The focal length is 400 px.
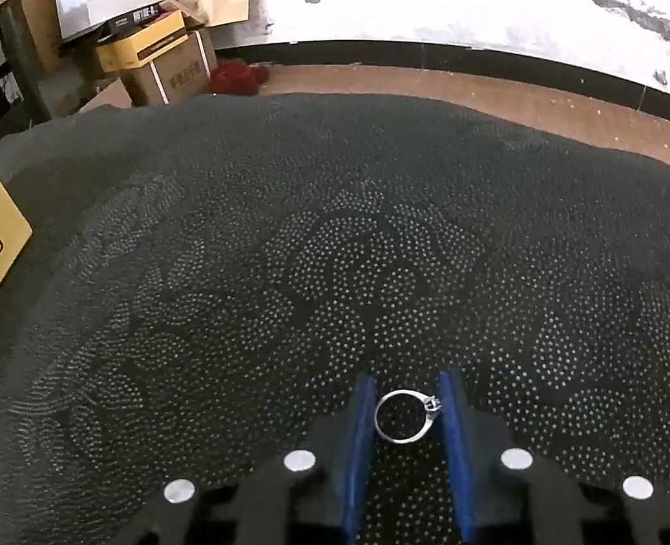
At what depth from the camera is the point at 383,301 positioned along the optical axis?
0.497ft

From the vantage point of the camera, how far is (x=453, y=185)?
0.187 m

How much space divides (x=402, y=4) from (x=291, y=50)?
49.4 centimetres

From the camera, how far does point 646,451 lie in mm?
93

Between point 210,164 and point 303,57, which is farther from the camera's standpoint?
point 303,57

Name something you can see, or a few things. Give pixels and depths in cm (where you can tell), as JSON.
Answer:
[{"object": "silver ring", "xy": [404, 416]}, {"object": "dark cloth", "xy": [407, 253], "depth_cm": 16.4}]

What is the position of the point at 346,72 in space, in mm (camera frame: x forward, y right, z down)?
(1343, 16, -741)

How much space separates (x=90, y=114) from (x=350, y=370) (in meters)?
0.444

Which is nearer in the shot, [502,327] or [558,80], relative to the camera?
[502,327]

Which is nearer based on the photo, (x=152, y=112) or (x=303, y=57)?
(x=152, y=112)

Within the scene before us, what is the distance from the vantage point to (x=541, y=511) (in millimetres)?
55

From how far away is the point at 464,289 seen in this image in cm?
14.8

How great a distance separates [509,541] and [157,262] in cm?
18.9

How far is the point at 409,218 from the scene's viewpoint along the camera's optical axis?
0.581 feet

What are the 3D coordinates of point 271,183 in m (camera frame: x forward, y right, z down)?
(0.211, -0.036, -0.048)

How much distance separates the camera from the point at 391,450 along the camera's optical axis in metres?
0.116

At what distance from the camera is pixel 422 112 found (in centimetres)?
23.7

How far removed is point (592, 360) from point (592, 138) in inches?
43.26
